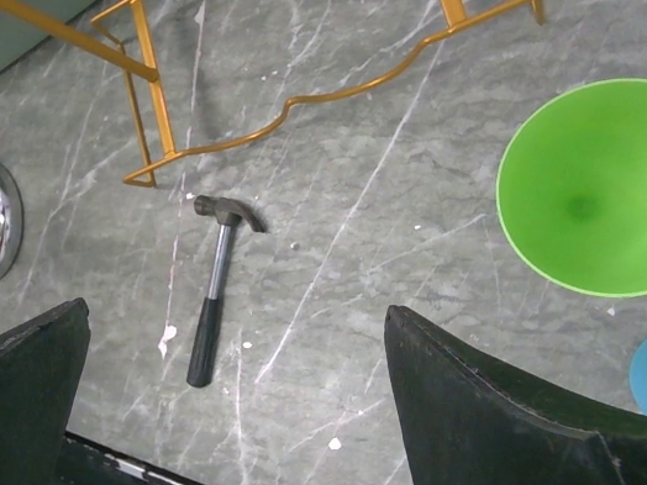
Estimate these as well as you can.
- lens-to-spot at (x=510, y=446) distance: 79mm
- foreground pick, the spot at (x=382, y=146) vs the spot at (x=93, y=114): The spot at (x=382, y=146)
- Distance (the spot at (x=93, y=114), the spot at (x=620, y=281)): 471mm
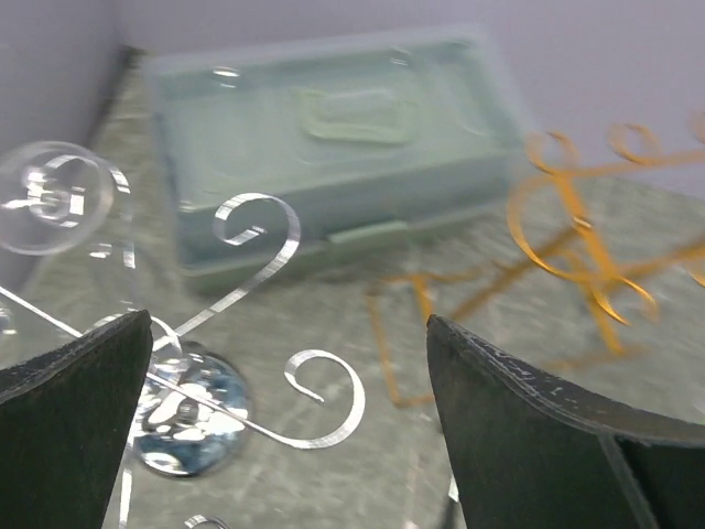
- lens-to-spot at (x=181, y=198) distance: 410mm
- foreground pick, the spot at (x=567, y=373) vs the spot at (x=351, y=482): The spot at (x=351, y=482)
- Distance (the spot at (x=11, y=392), the spot at (x=532, y=138)): 548mm
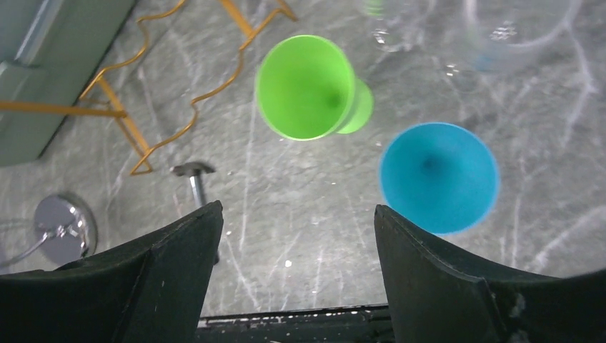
- lens-to-spot at (x=583, y=104) distance: 327mm
- foreground pick, the spot at (x=541, y=244) vs the spot at (x=22, y=170): The spot at (x=541, y=244)
- Distance (the spot at (x=541, y=244), the spot at (x=559, y=191)): 64mm
